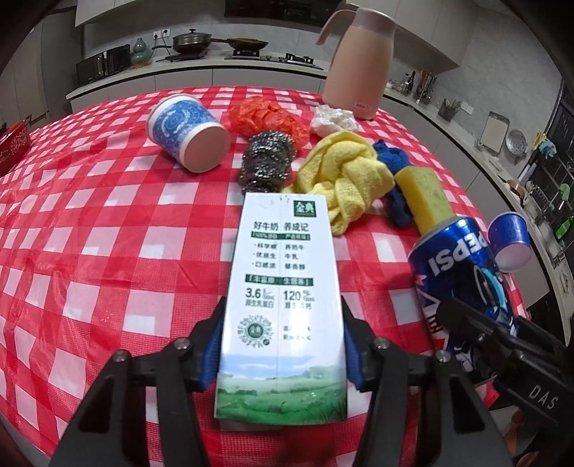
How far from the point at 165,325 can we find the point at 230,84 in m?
1.64

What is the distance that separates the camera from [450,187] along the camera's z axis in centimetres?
30.1

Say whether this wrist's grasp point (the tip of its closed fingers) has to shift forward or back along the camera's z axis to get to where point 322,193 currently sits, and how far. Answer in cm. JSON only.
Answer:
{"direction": "forward", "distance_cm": 4.4}

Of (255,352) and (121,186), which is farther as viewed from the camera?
(121,186)

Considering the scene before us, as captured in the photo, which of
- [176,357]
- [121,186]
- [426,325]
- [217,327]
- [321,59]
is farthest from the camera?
[321,59]

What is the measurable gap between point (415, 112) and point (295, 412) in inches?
83.37

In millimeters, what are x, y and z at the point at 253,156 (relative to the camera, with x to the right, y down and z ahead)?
(-21, -72, 169)

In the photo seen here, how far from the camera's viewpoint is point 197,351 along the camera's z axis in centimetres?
7.3

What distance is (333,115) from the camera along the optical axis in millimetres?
255

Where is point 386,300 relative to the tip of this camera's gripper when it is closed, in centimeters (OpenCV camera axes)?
(8.2, 0.8, 1.9)

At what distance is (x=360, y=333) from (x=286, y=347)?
3.2 cm

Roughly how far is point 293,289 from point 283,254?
0.02 metres

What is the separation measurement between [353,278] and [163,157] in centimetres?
23.6

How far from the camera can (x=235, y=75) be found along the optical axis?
1166 millimetres

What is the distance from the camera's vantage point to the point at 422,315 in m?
0.14

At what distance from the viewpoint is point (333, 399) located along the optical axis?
0.07 metres

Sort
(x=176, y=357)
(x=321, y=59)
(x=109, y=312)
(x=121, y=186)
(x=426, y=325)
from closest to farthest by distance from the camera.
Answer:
(x=176, y=357) → (x=109, y=312) → (x=426, y=325) → (x=121, y=186) → (x=321, y=59)

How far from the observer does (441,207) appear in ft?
0.57

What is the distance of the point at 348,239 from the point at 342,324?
0.10 meters

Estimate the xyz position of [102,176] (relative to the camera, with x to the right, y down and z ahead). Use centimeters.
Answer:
(-20.5, -7.9, 18.3)

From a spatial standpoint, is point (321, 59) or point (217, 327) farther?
point (321, 59)

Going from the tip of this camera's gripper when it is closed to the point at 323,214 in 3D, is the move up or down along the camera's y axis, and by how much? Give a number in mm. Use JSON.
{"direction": "up", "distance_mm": 53}

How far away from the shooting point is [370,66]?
0.29 meters

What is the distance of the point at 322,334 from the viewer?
0.291ft

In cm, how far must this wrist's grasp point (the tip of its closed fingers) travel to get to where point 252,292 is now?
3.7

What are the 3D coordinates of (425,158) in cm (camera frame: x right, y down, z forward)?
(29.7, -17.7, 35.0)

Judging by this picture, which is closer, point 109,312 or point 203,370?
point 203,370
